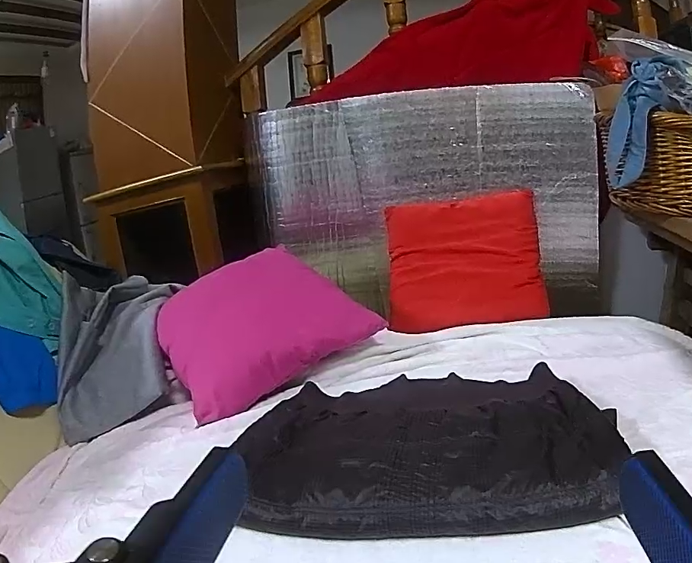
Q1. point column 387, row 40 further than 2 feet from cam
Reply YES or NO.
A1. YES

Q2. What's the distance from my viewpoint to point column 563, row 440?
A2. about 1.7 feet

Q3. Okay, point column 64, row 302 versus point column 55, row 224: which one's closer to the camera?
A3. point column 64, row 302

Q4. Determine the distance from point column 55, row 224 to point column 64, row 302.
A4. about 13.0 feet

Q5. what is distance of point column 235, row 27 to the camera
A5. about 4.6 feet

